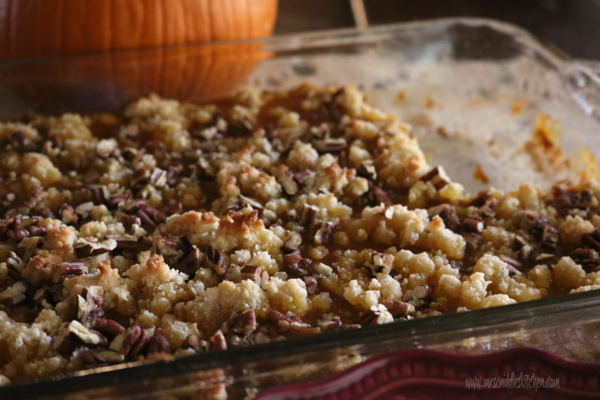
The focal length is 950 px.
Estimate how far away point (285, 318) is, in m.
0.288
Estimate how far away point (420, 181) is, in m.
0.354
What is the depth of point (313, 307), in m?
0.300
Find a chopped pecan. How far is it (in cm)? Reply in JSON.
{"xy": [78, 335], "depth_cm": 27.7}
